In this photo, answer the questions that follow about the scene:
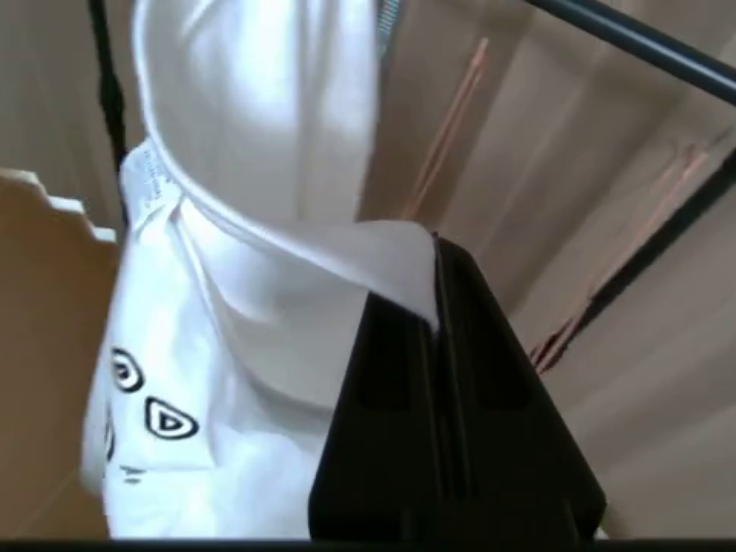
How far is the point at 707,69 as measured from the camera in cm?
35.5

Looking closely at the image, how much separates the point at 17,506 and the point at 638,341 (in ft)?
4.309

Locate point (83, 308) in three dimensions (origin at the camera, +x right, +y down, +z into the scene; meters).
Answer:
(-0.804, 0.093, 1.433)

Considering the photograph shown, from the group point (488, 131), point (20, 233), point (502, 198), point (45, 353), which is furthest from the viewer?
point (20, 233)

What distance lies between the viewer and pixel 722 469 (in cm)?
93.3

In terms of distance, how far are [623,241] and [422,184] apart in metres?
0.334

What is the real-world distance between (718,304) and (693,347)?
109 millimetres

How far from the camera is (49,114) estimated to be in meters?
1.272

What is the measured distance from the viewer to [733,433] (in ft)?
2.810

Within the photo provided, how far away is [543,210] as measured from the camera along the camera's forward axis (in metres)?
0.774

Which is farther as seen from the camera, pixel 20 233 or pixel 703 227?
pixel 20 233

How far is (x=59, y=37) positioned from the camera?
1.042 meters

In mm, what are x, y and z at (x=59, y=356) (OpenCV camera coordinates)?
(-811, 211, 1330)

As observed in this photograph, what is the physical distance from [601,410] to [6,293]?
154.0 cm

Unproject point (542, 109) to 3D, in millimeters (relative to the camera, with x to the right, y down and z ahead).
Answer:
(240, -230, 678)

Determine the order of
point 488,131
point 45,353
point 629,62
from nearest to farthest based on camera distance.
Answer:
point 629,62, point 488,131, point 45,353

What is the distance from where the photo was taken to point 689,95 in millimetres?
554

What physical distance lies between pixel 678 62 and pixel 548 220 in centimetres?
42.2

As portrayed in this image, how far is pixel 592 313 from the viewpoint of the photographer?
1.816 feet

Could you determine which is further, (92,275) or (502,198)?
(92,275)

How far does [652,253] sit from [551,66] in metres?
0.291

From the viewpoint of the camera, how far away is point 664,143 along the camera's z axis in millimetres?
593

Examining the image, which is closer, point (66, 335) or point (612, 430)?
point (612, 430)
